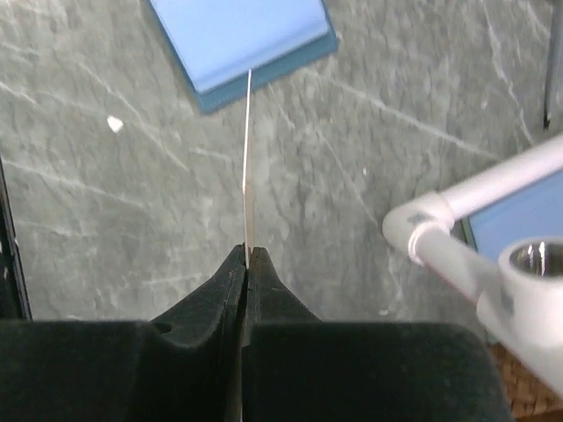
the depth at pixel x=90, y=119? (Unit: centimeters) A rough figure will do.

25 centimeters

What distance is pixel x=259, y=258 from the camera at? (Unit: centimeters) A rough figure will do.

13 centimeters

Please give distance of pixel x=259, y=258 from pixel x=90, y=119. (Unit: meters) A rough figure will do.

0.19 meters

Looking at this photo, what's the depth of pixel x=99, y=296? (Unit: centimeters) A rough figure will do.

29 centimeters

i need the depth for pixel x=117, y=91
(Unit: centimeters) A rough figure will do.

25 centimeters

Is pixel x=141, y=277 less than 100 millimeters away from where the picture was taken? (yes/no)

no

